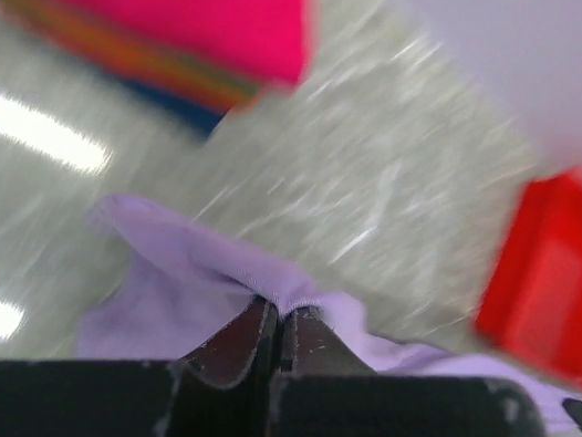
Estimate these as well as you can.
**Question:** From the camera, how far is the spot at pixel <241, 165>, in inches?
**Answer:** Roughly 18.2 inches from the viewpoint.

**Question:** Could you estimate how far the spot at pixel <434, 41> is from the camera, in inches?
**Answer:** That's 22.7 inches.

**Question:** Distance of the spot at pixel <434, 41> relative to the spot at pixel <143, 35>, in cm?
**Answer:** They're about 40.3 centimetres apart.

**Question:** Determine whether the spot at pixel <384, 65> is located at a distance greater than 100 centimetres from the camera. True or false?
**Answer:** false

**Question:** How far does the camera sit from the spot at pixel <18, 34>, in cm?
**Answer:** Depth: 36.2 centimetres.

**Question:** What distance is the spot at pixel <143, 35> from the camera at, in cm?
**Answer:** It's 32.5 centimetres away.

